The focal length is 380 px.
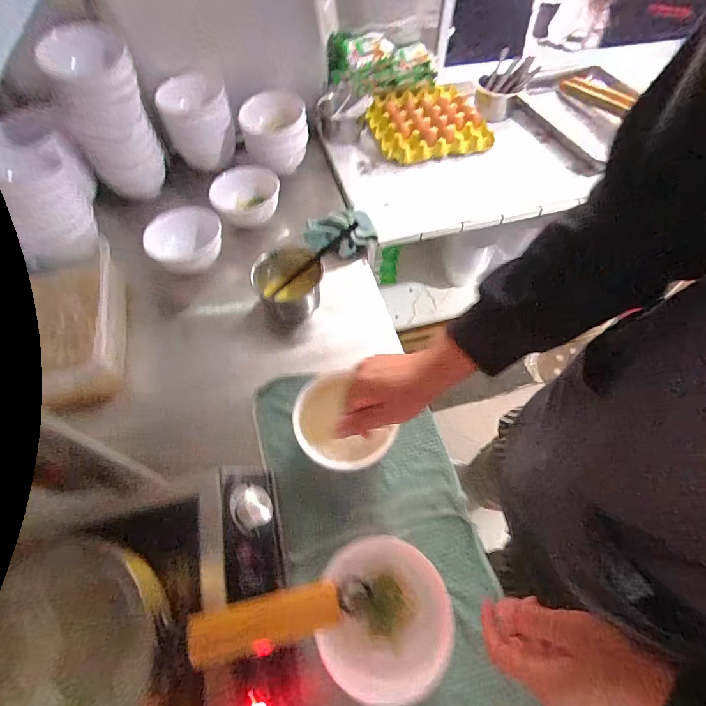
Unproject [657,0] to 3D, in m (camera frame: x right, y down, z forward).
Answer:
(1.272, -1.472, 1.571)

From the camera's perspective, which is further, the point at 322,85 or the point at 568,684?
the point at 322,85

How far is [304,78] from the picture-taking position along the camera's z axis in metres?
1.22

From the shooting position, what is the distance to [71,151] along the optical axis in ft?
2.57

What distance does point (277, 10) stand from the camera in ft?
3.22

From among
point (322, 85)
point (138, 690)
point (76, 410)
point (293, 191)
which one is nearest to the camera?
point (138, 690)

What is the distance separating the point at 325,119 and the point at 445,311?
65.7 centimetres

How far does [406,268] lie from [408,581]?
91.3 cm

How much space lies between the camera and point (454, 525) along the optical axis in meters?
0.52

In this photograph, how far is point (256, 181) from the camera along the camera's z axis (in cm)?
87.4

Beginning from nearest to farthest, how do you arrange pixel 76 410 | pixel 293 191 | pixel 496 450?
pixel 76 410, pixel 496 450, pixel 293 191

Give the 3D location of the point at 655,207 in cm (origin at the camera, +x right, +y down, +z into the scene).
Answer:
(25.1, -12.1, 31.2)

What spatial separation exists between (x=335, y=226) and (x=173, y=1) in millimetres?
741

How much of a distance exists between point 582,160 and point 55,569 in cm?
128.8

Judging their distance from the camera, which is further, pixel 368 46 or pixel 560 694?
pixel 368 46

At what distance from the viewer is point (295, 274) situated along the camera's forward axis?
747 mm

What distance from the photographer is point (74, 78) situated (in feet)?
2.24

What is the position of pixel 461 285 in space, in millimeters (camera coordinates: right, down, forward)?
(355, -222, 1225)

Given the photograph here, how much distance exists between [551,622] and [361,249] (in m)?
0.67

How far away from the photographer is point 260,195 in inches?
34.83

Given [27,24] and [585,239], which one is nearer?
[585,239]

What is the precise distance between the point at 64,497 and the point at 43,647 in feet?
0.46

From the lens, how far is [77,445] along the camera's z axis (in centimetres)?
62.8
